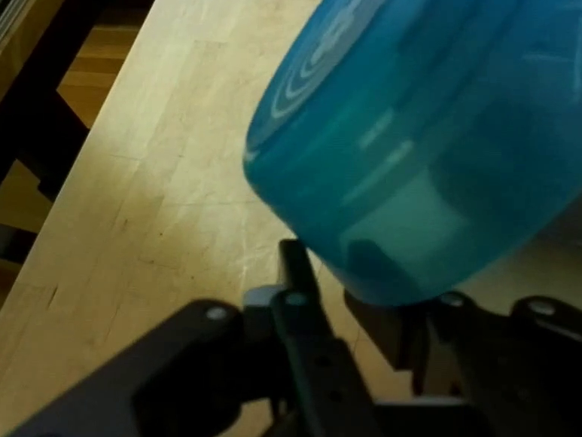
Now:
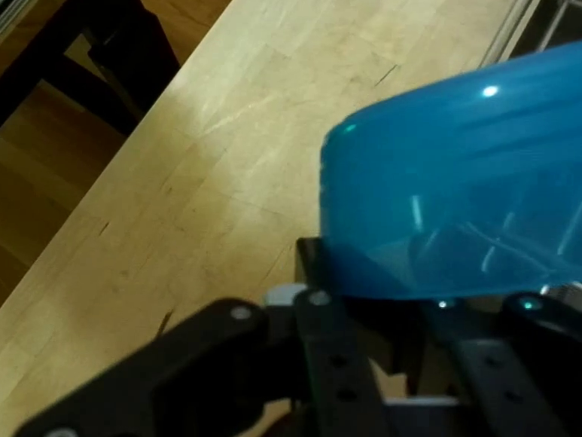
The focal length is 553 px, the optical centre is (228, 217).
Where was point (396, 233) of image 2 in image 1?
moved
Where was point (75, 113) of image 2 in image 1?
hidden
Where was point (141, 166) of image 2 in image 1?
[83, 209]
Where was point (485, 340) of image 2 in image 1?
on the gripper
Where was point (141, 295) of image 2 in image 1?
hidden
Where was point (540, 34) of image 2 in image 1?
out of view
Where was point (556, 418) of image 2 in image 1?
on the gripper
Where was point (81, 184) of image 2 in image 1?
hidden
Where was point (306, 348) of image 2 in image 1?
on the gripper
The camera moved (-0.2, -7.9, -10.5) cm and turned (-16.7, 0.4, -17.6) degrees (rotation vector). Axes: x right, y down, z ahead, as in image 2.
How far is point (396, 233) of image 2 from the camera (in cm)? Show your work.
In image 1: it moved, so can't triangulate
Estimated depth ≈ 12.3 cm
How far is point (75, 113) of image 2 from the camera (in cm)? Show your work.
In image 1: hidden, so can't triangulate
Estimated depth ≈ 144.4 cm
